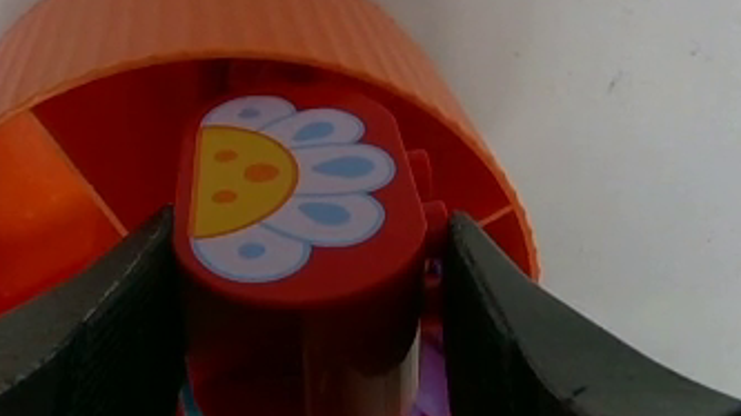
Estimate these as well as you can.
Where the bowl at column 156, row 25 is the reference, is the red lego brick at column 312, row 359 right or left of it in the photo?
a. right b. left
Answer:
a
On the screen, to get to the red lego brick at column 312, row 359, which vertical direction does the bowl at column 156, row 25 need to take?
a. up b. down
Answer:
b
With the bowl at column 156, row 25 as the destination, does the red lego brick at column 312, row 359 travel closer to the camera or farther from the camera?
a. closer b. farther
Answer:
b
